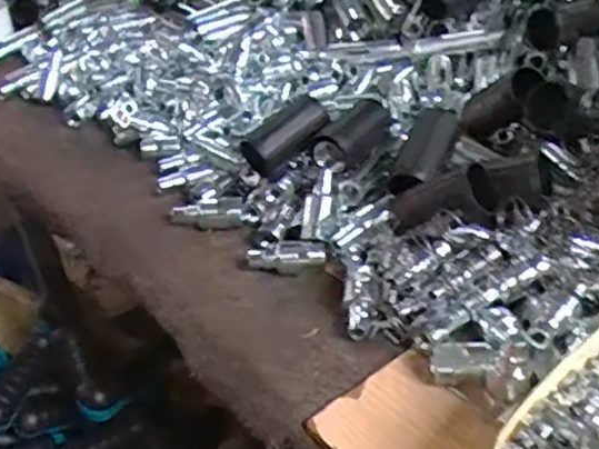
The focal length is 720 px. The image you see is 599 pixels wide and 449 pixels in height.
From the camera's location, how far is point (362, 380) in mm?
409

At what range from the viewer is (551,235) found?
422mm

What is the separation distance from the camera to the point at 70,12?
0.818 metres

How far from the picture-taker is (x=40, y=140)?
25.70 inches

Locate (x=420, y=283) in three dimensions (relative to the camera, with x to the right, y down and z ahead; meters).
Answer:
(0.072, 0.035, 0.426)

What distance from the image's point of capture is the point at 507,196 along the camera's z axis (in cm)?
42.8

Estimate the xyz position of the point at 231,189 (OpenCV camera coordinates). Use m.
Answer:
(-0.052, -0.027, 0.546)

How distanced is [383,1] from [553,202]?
331 millimetres

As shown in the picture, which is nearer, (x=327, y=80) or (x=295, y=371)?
(x=295, y=371)

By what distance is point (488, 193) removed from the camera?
0.423 meters

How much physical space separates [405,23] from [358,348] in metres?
0.343

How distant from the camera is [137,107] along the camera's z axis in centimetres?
62.5

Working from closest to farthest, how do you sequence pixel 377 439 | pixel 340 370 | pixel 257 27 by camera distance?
pixel 377 439, pixel 340 370, pixel 257 27

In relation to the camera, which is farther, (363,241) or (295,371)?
(363,241)

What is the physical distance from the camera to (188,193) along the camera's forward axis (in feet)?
1.810

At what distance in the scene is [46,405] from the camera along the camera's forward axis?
731 mm

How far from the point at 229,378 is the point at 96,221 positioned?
0.194 m

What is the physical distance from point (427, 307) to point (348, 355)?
0.179ft

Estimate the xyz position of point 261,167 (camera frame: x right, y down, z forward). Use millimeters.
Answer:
(-26, -40, 502)

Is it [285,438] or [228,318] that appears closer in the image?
[285,438]

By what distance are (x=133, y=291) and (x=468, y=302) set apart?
0.727ft

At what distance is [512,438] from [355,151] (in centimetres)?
23.9

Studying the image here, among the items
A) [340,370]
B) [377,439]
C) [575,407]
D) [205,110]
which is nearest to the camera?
[575,407]
